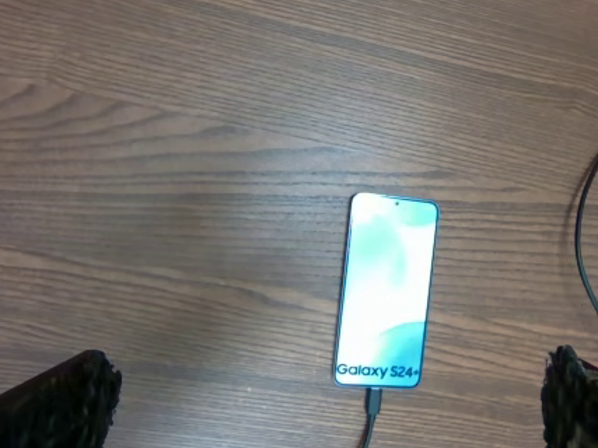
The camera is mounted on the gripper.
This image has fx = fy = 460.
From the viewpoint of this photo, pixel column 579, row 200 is 401 mm away.
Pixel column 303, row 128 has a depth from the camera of 370 mm.
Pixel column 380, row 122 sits 378 mm from the camera.
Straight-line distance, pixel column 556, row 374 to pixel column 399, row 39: 344 mm.
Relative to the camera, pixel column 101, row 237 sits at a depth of 356 mm.
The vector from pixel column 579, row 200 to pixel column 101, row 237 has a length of 412 mm.
